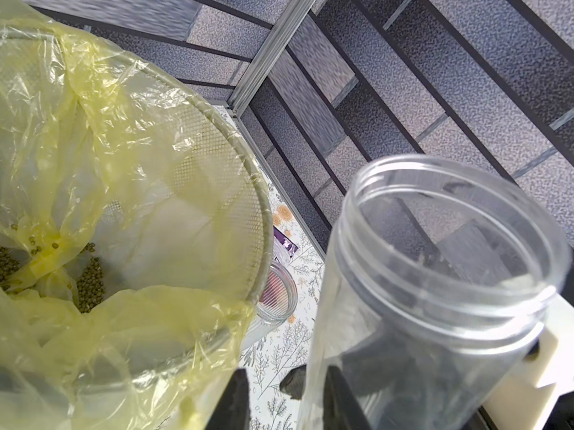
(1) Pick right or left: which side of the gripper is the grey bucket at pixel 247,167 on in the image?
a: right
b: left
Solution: b
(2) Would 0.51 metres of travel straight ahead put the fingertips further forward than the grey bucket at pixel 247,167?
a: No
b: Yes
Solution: b
